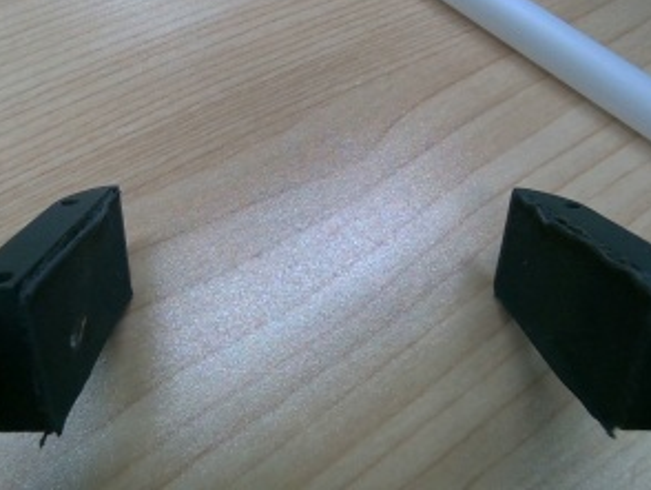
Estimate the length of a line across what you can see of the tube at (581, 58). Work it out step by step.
Physical size: about 1.2 cm
Edge pixels: (567, 82), (593, 41)
Apparent size = sqrt((593 - 567)^2 + (82 - 41)^2) = 49 px
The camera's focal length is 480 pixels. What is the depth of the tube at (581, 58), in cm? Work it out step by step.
Distance = focal length * physical size / apparent size = 480 * 1.2 / 49 = 11.8 cm
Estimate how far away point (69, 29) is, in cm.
13.3
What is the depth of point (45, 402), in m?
0.063
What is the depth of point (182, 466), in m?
0.088
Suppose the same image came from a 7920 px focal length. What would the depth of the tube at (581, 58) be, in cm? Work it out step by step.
Distance = focal length * physical size / apparent size = 7920 * 1.2 / 49 = 194.0 cm
